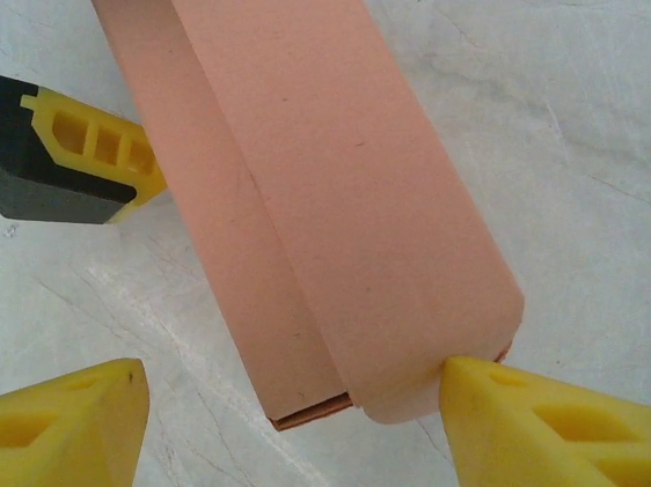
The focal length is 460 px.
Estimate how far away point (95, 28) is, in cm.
24.5
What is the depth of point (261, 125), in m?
0.102
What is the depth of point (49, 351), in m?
0.238
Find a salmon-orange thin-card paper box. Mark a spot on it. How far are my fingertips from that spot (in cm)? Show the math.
Where the fingertips would meet: pixel (292, 382), depth ≈ 9.3 cm
Salmon-orange thin-card paper box: pixel (356, 270), depth ≈ 9.4 cm
Ahead = object depth − fingertip depth = 9.4 − 9.3 = 0.1 cm
Right of the fingertips ≈ 1.3 cm
Down from the fingertips ≈ -2.3 cm
Straight-line distance = √(ahead² + right² + down²) = √(0.1² + 1.3² + (-2.3)²) = 2.6 cm
